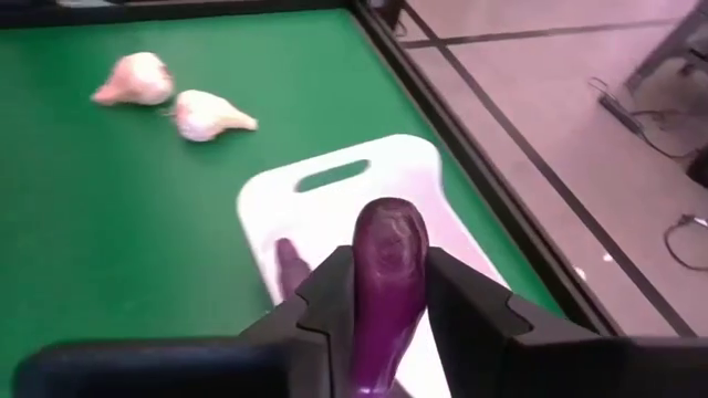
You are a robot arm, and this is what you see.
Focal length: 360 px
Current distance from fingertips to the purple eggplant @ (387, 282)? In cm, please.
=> 1.2
